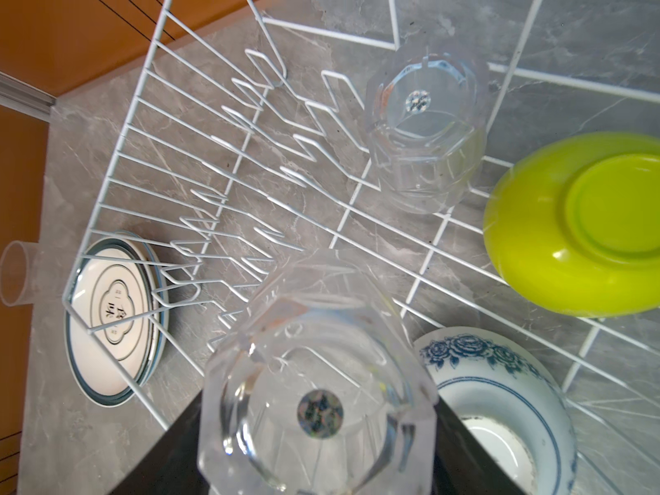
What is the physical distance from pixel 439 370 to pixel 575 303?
0.285ft

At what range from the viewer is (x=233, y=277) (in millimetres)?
332

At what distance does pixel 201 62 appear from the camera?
1.245 ft

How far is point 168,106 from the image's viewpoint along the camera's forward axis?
399 mm

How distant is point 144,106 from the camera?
0.419m

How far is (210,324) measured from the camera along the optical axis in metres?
0.340

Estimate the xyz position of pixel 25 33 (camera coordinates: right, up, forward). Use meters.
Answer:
(-0.480, 0.316, 0.405)

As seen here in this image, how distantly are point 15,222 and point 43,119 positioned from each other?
0.695 feet

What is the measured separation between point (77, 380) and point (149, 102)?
38.1 cm

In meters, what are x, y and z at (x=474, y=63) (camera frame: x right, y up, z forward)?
(0.076, 0.091, 0.148)

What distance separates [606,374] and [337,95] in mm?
307

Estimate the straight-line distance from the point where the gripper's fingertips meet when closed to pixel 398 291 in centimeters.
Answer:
18.1

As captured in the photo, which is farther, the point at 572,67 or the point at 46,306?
the point at 46,306

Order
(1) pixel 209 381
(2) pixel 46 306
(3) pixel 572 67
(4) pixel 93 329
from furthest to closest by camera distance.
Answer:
(2) pixel 46 306, (4) pixel 93 329, (3) pixel 572 67, (1) pixel 209 381

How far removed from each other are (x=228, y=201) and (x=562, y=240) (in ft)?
1.048

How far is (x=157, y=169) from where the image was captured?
0.397 m

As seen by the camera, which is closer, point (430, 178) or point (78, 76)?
point (430, 178)

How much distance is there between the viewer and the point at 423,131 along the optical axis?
0.155 metres

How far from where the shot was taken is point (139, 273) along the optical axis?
0.325m

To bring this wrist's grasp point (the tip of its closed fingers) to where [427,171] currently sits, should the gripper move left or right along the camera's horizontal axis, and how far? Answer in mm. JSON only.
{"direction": "right", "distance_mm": 63}

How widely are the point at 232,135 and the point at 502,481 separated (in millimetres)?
376

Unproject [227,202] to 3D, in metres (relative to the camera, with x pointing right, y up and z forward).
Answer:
(-0.131, 0.053, 0.344)

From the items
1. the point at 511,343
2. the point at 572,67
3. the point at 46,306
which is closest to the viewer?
the point at 511,343

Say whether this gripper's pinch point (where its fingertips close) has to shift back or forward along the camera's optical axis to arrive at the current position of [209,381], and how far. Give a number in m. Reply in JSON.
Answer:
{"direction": "back", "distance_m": 0.021}

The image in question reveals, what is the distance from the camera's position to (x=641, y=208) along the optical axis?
0.143m

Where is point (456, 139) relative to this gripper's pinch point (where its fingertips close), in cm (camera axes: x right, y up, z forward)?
(7.2, 10.1, 5.3)

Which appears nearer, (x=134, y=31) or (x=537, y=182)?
(x=537, y=182)
